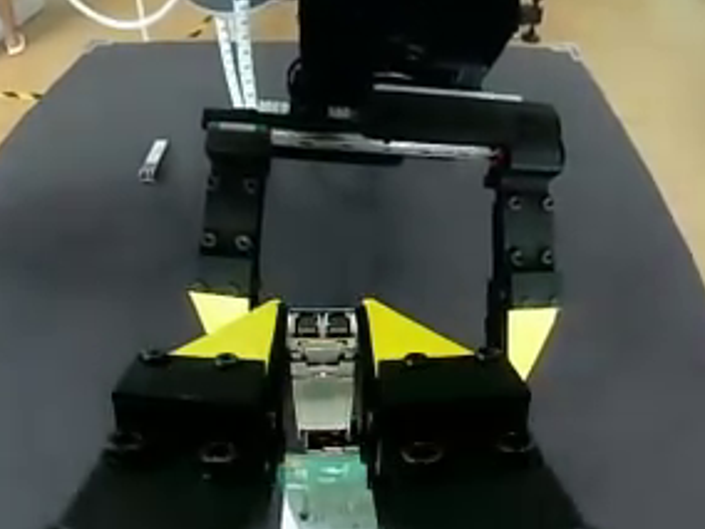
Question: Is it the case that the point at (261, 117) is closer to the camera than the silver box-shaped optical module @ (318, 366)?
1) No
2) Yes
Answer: 1)

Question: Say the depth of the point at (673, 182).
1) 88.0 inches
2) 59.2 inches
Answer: 2)

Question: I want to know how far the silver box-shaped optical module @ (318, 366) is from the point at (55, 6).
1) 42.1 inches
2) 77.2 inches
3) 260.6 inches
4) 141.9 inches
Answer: 4)

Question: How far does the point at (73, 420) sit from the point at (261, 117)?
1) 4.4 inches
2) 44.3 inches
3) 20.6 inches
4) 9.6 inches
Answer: 4)

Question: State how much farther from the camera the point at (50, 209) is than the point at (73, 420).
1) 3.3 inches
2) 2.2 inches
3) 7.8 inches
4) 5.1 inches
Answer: 4)

